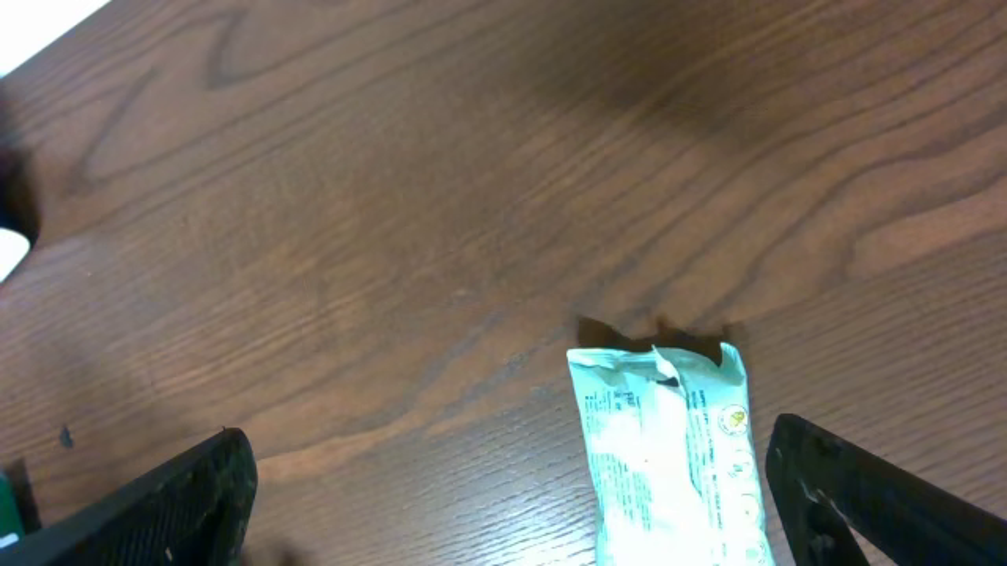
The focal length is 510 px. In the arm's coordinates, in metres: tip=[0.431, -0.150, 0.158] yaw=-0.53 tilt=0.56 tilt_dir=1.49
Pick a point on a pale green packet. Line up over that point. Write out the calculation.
Pale green packet: at (663, 403)
Where the gripper would land: (583, 379)
Error right in the image ≈ 0.035 m
Error up in the image ≈ -0.008 m
Image right, in the arm's axes = (cos(yaw), sin(yaw)) = (cos(-0.53), sin(-0.53)) = (0.863, -0.506)
Image up, in the arm's axes = (-sin(yaw), cos(yaw)) = (0.506, 0.863)
Move = error right × image right + error up × image up = 0.035 × (0.863, -0.506) + (-0.008) × (0.506, 0.863) = (0.026, -0.025) m
Goal = tip + move = (0.431, -0.150) + (0.026, -0.025) = (0.457, -0.175) m
Distance to move = √(0.026² + (-0.025)²) = 0.036 m
Lined up already (within 0.02 m)? 0.036 ≥ 0.02, so no
